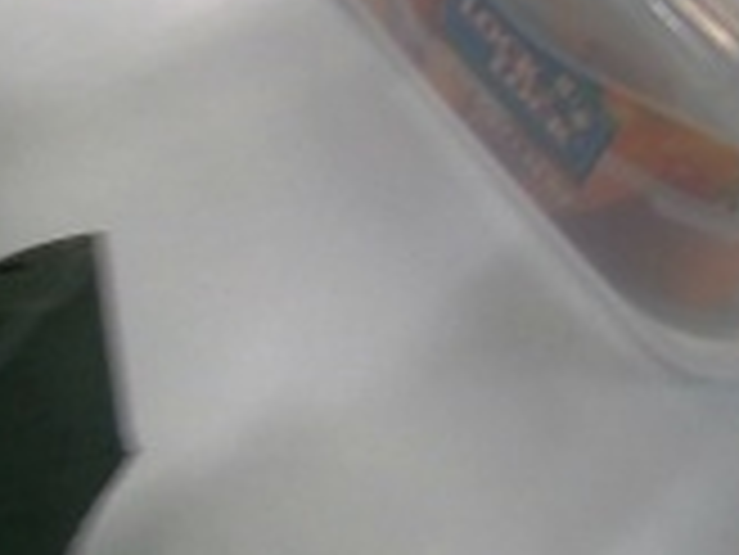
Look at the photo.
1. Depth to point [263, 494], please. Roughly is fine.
130 mm
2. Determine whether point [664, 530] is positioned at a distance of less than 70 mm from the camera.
No
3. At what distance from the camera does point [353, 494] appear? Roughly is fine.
133 mm
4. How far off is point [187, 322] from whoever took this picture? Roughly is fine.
141 mm
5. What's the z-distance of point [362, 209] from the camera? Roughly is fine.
156 mm
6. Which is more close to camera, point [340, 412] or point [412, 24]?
Point [340, 412]
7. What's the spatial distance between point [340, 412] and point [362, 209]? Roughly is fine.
35 mm
